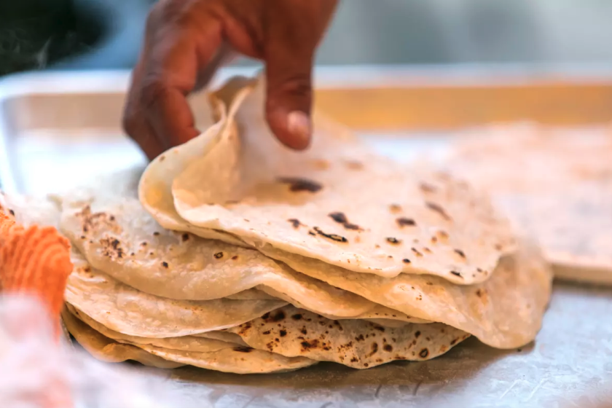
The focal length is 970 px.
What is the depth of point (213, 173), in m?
0.457
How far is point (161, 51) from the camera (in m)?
0.503
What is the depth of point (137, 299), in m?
0.426
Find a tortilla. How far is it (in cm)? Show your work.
Location: (323, 199)
Endpoints: (154, 161), (512, 248)
Size in pixels = sqrt((512 - 154)^2 + (248 - 161)^2) = 368 px
Real size ≈ 18.0 cm
Depth = focal length * real size / size in pixels = 970 * 18.0 / 368 = 47.4 cm
